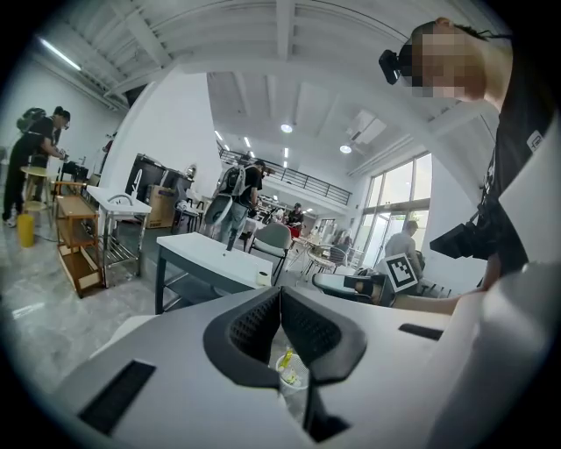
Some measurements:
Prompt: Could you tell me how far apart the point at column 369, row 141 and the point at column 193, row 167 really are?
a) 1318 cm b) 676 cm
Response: b

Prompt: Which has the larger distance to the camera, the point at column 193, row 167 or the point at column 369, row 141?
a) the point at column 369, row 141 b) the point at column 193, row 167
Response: a

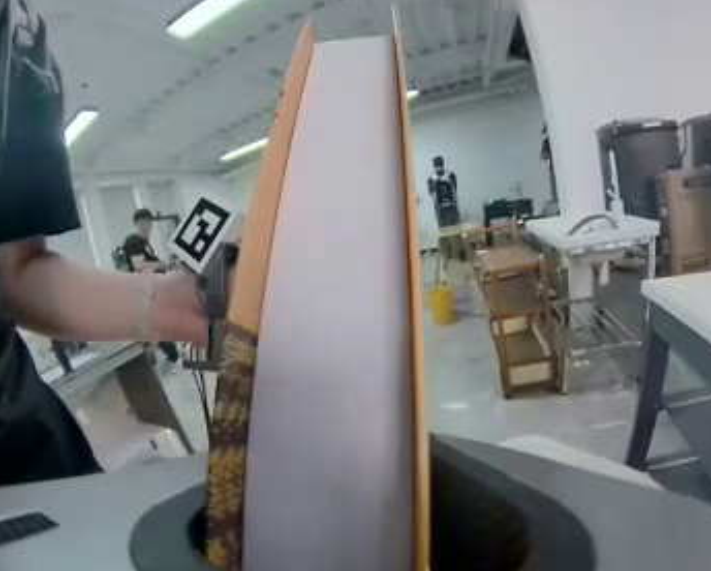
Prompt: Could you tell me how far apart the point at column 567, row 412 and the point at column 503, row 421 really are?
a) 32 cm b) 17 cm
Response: a

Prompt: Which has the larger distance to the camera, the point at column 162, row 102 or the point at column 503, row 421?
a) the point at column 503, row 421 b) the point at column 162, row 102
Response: b

